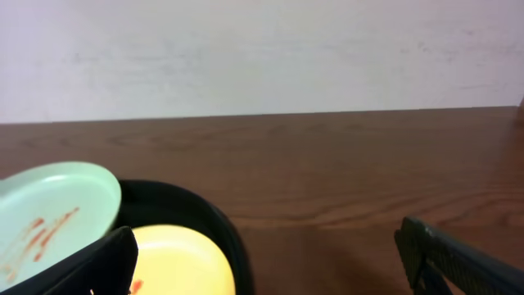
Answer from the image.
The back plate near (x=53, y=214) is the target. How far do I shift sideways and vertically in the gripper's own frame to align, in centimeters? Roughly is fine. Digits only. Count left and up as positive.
26, -14

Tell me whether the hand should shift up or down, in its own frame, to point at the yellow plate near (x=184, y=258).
down

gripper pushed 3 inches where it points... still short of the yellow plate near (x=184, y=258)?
Yes

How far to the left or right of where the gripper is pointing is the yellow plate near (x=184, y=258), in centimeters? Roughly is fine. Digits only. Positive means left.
8

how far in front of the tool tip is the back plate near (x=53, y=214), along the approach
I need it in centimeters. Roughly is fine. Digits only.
19

